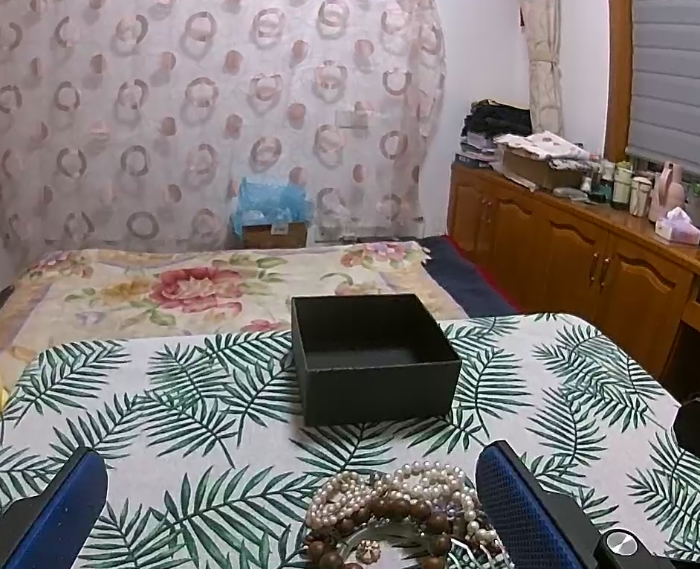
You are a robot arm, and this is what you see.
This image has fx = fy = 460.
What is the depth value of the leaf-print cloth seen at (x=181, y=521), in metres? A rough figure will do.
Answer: roughly 0.26 metres
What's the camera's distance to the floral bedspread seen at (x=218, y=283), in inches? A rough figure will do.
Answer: roughly 51 inches
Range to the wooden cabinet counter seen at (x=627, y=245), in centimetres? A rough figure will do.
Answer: roughly 135 centimetres
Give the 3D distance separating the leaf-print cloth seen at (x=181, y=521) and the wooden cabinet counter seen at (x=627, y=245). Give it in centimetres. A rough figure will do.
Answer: roughly 155 centimetres
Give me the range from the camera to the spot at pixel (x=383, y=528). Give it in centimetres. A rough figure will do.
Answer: roughly 26 centimetres
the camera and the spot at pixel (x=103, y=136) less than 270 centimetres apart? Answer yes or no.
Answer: yes
